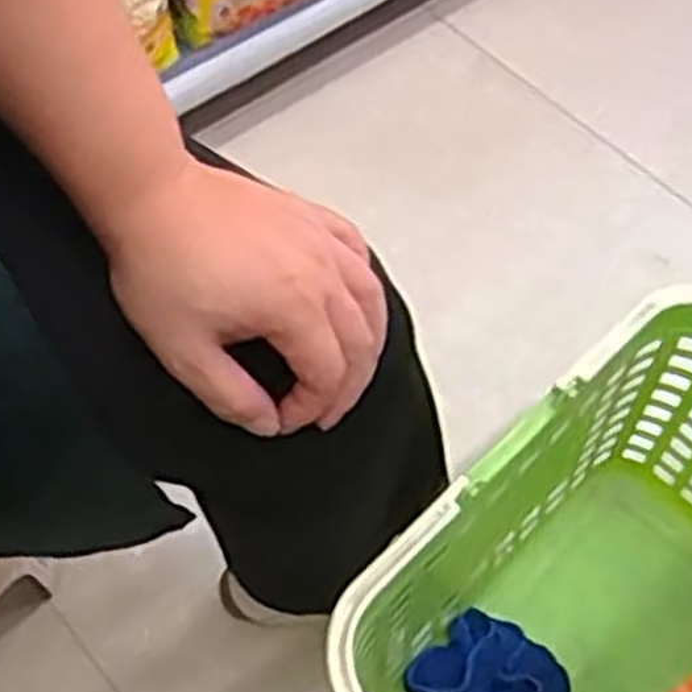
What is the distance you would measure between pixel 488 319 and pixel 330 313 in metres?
0.748

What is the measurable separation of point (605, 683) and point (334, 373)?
566 millimetres

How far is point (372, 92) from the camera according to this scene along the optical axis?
1.364 metres

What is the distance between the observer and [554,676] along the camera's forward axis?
859 millimetres

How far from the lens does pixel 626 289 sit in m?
1.161

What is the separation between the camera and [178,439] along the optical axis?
0.486 m

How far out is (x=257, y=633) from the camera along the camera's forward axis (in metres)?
0.886

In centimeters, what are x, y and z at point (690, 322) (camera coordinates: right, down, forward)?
(26.4, -1.8, 81.4)

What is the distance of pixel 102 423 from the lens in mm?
471

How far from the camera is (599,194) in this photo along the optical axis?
1248 mm

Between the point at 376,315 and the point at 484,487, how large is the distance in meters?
0.289

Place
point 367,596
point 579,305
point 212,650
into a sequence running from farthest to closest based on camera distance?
1. point 579,305
2. point 212,650
3. point 367,596

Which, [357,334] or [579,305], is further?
[579,305]

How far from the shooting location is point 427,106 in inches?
53.16

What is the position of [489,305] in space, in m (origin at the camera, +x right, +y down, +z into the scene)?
(0.160, -0.046, 1.182)

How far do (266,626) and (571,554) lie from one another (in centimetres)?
27.8

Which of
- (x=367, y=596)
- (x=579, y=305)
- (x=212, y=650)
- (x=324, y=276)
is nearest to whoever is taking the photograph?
(x=324, y=276)

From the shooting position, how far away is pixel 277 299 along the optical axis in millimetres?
421

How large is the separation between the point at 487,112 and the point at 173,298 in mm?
991

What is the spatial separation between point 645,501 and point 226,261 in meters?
0.664

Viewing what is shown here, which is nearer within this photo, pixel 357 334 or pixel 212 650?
pixel 357 334

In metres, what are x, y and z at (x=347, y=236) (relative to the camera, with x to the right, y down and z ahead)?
(0.000, -0.049, 0.469)
